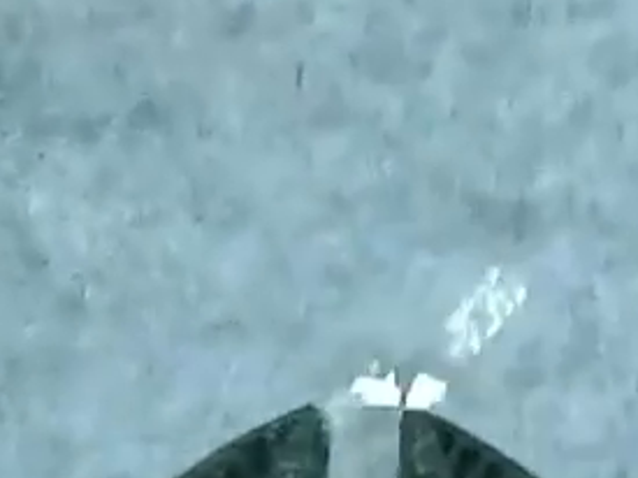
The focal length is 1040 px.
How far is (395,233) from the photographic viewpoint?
19.9 cm

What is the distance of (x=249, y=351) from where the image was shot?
0.662 feet

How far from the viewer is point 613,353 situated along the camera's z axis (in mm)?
197

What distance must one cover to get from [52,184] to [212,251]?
3.3 centimetres

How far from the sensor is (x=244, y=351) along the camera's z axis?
0.202m

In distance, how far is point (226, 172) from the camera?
0.202 m

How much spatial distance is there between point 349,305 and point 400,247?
1.5 centimetres

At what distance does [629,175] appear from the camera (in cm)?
19.6

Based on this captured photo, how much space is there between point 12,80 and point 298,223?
6.0cm

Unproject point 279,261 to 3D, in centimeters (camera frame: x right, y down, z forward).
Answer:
(-0.7, 0.4, 20.1)

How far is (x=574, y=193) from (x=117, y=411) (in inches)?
3.81

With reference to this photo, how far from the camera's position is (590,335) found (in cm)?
19.7

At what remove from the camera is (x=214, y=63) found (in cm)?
20.2

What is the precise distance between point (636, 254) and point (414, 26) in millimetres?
61

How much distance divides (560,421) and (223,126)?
0.281ft

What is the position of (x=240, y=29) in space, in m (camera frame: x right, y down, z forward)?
(-0.015, -0.040, 0.202)

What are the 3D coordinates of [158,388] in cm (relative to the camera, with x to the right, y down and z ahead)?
(-3.0, 2.9, 20.3)

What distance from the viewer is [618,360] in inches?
7.73
